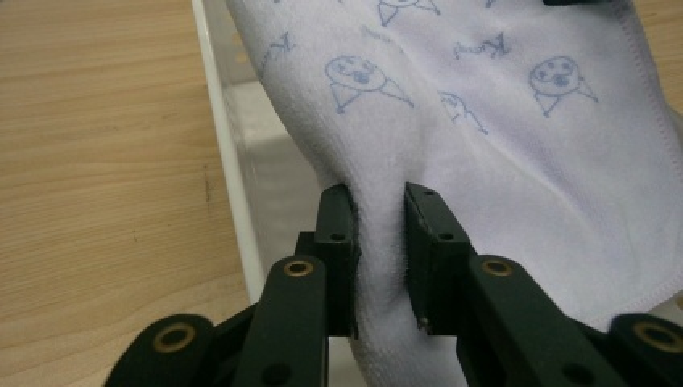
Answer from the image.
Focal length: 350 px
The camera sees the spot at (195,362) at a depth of 5.1 cm.
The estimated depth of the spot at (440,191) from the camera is 11.8 cm.
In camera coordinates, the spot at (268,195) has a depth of 21.9 cm.
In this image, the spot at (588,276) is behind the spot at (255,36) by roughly 2.8 cm.
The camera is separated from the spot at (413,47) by 15.4 cm.
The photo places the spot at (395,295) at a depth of 9.2 cm.
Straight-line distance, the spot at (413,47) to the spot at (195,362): 14.7 cm.
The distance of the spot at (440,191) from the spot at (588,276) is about 7.4 cm.
